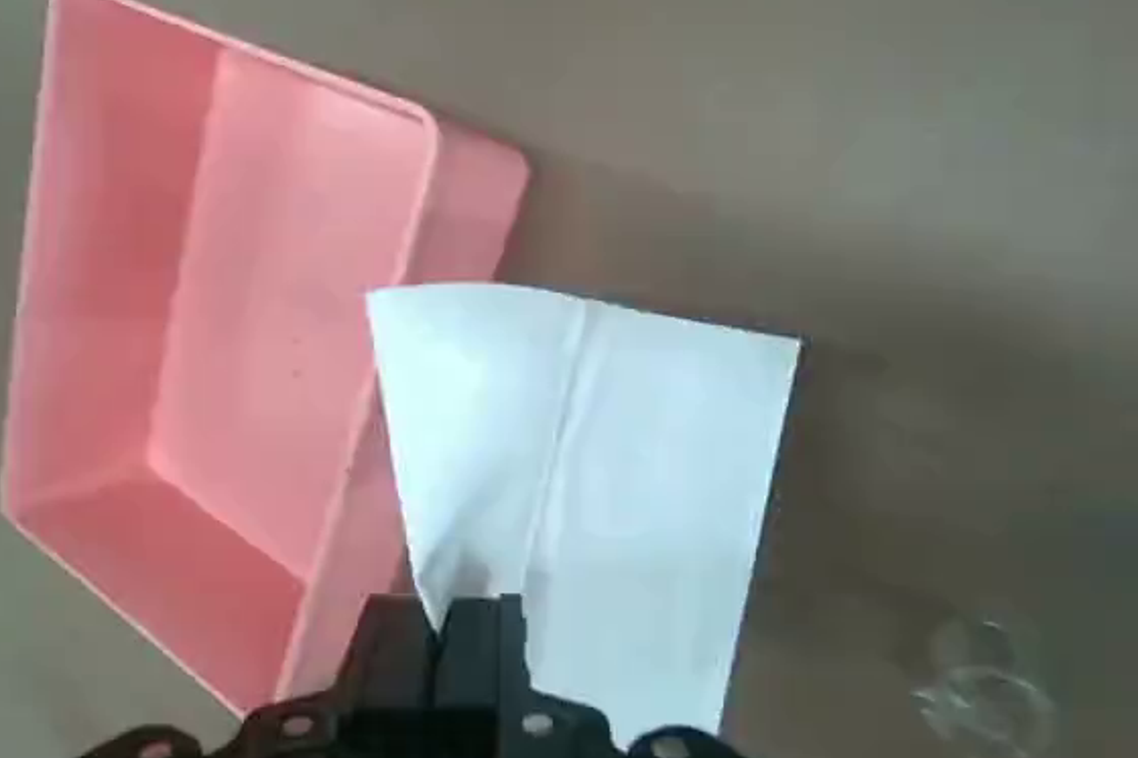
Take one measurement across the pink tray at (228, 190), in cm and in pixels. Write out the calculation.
Actual size ≈ 32.9 cm
Opposite edges: (115, 606), (297, 63)
Apparent size = √((297 − 115)² + (606 − 63)²) = 573 px
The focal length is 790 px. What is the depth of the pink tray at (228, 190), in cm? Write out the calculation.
Depth = focal length × actual size / apparent size = 790 × 32.9 / 573 = 45.4 cm
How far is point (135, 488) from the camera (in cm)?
54.6
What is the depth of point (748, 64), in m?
0.333
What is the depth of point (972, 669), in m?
0.331
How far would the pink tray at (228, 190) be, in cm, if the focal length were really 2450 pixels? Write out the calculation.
Depth = focal length × actual size / apparent size = 2450 × 32.9 / 573 = 140.7 cm
